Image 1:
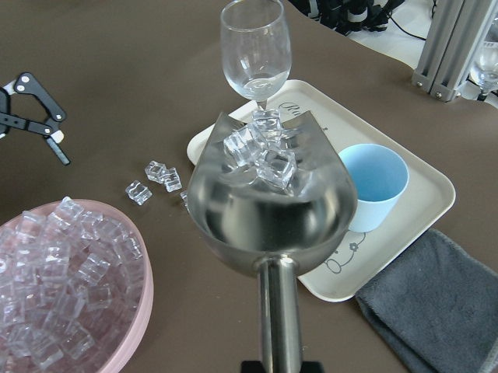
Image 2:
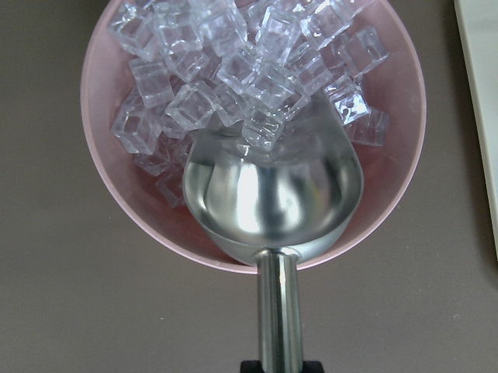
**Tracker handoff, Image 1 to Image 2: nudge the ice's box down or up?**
up

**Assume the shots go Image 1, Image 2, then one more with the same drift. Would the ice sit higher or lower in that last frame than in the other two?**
higher

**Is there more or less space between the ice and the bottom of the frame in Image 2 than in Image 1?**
more

